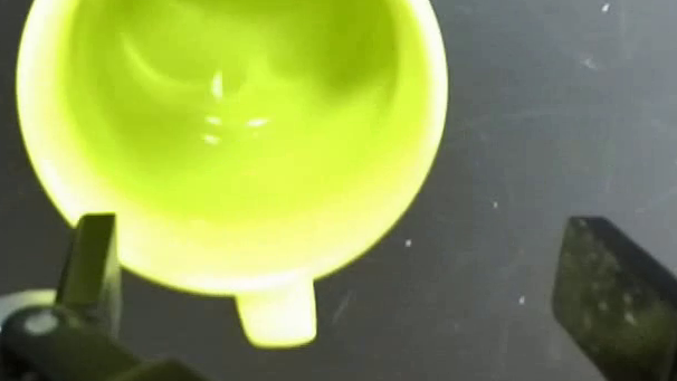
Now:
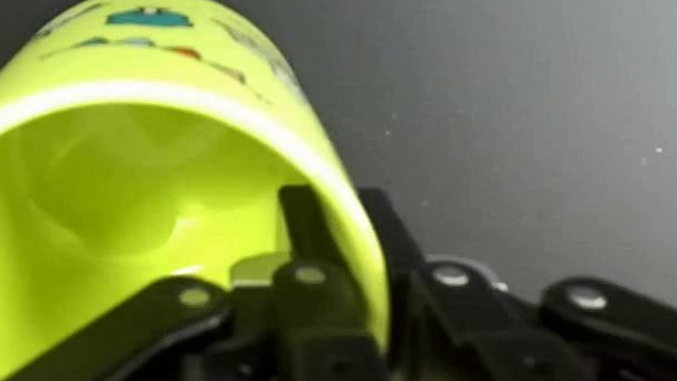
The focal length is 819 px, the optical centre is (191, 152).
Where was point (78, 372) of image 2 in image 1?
on the gripper
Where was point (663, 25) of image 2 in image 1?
out of view
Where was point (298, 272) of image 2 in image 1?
on the gripper
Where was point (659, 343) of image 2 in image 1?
on the gripper
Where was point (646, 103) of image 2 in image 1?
out of view
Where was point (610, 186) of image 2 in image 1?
out of view
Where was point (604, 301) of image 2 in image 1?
on the gripper
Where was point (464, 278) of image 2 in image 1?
on the gripper
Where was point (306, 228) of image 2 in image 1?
on the gripper
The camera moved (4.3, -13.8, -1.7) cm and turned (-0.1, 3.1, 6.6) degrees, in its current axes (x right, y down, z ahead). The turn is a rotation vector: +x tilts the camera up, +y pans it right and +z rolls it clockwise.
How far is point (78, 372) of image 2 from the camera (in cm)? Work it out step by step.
Match in image 1: it moves with the camera, so can't triangulate
Depth by eye ≈ 10.3 cm
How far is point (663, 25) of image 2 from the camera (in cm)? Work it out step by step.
Match in image 1: out of view, so can't triangulate
Depth by eye ≈ 21.9 cm
